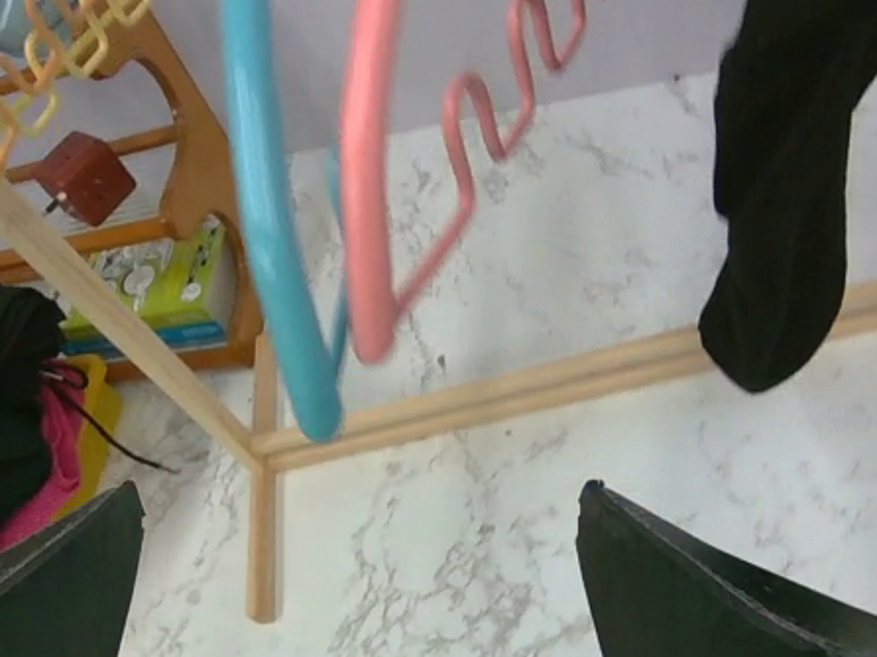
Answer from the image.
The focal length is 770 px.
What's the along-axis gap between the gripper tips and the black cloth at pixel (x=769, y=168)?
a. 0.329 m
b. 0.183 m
b
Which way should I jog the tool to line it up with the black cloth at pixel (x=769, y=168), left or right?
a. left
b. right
b
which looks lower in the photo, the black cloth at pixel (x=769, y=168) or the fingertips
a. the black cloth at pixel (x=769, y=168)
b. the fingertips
b
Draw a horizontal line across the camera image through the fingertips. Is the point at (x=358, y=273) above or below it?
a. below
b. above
b
